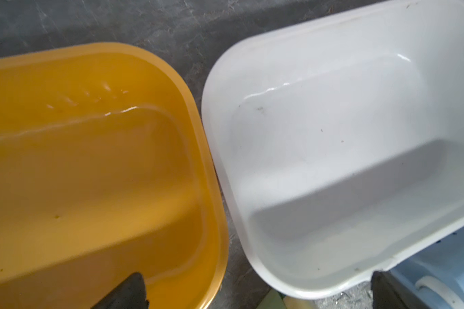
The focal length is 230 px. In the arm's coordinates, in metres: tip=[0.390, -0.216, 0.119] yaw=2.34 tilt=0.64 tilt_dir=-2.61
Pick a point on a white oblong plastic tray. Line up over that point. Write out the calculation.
White oblong plastic tray: pixel (367, 127)
Where the gripper would land: (243, 260)
Offset right in the picture ≈ 0.131 m
Offset up in the picture ≈ 0.098 m
Picture right, in the arm's axes = (cos(yaw), sin(yaw)) = (cos(2.34), sin(2.34)) = (-0.696, 0.718)
Picture up, in the arm's axes = (-sin(yaw), cos(yaw)) = (-0.718, -0.696)
Move = offset right × picture right + offset up × picture up = 0.131 × (-0.696, 0.718) + 0.098 × (-0.718, -0.696) = (-0.162, 0.026) m
Target = tip + move = (0.390, -0.216) + (-0.162, 0.026) = (0.228, -0.190) m
Length of the move = √((-0.162)² + 0.026²) = 0.164 m
Lined up before the move (within 0.02 m)? 0.164 ≥ 0.02, so no
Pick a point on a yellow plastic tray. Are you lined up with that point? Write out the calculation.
Yellow plastic tray: pixel (72, 187)
Where the gripper would land: (243, 260)
Offset right in the picture ≈ -0.127 m
Offset up in the picture ≈ 0.042 m
Picture right, in the arm's axes = (cos(yaw), sin(yaw)) = (cos(2.34), sin(2.34)) = (-0.696, 0.718)
Picture up, in the arm's axes = (-sin(yaw), cos(yaw)) = (-0.718, -0.696)
Move = offset right × picture right + offset up × picture up = -0.127 × (-0.696, 0.718) + 0.042 × (-0.718, -0.696) = (0.058, -0.120) m
Target = tip + move = (0.390, -0.216) + (0.058, -0.120) = (0.448, -0.336) m
Length of the move = √(0.058² + (-0.120)²) = 0.133 m
Lined up (within 0.02 m)? 0.133 ≥ 0.02, so no
